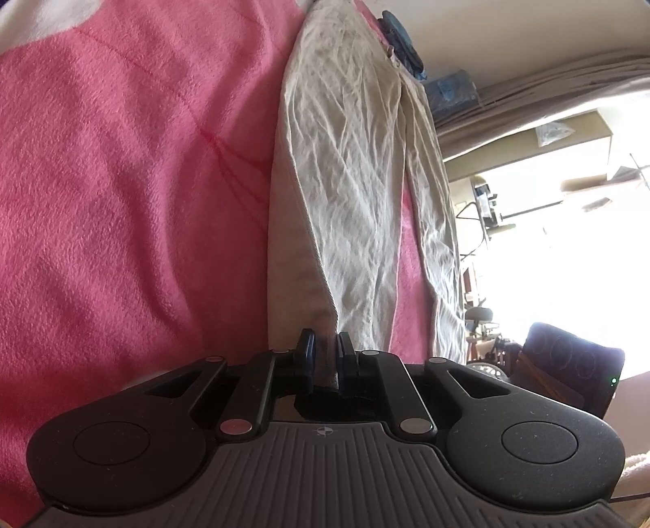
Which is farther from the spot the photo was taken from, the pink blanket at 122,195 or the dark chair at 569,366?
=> dark chair
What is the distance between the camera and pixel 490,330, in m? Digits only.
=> 1.85
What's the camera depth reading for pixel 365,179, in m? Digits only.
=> 0.30
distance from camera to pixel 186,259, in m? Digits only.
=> 0.13
